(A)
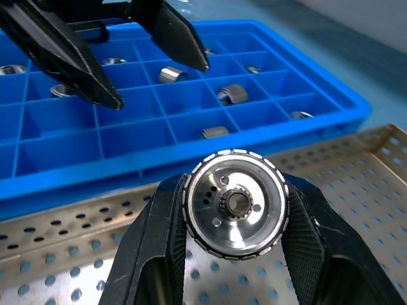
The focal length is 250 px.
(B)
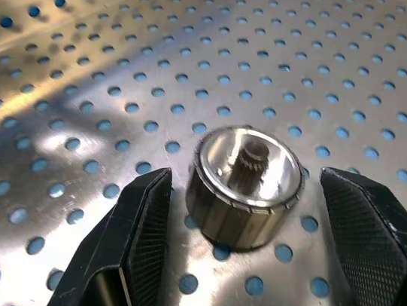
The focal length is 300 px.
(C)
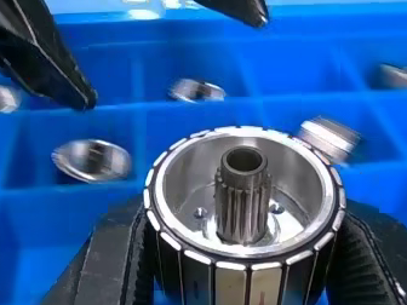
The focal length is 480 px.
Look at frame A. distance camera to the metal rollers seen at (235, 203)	3.3in
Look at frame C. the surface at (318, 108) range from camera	8.3in
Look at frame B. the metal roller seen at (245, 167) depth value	3.3in
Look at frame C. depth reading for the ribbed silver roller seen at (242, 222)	3.2in
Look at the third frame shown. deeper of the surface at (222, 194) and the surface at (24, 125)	The surface at (24, 125)
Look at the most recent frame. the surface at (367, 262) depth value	2.9in
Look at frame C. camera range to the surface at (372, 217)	3.2in
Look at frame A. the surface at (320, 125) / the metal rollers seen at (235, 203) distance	6.0in
